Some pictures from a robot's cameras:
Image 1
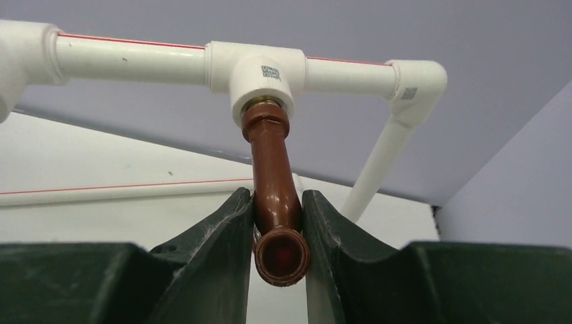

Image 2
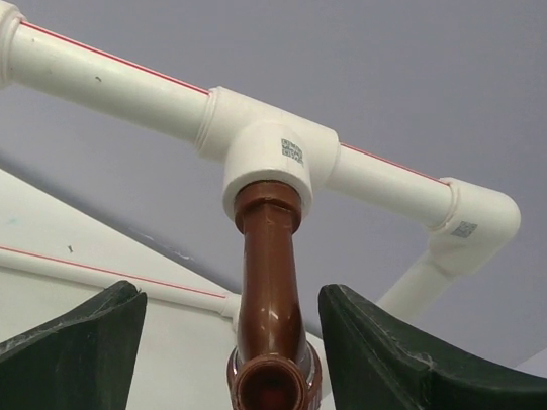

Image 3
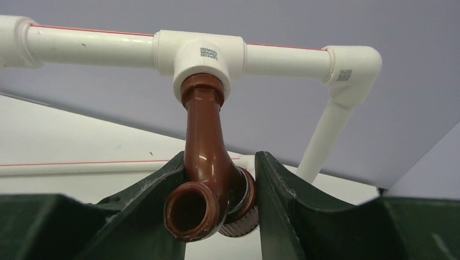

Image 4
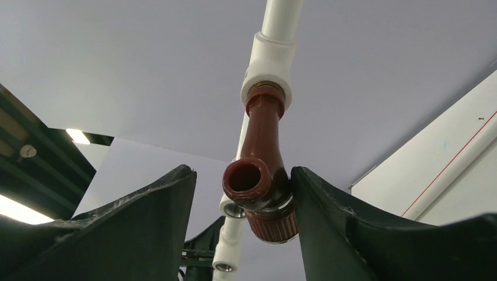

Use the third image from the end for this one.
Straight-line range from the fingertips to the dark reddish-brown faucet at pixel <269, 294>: 1.4 cm.
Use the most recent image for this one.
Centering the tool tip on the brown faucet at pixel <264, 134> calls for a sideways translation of 1.2 cm to the right.
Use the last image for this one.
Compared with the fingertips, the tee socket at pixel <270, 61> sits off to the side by 2.0 cm to the right.
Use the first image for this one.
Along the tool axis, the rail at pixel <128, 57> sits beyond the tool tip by 6.9 cm.
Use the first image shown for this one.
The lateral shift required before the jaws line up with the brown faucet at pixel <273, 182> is 0.2 cm to the left.
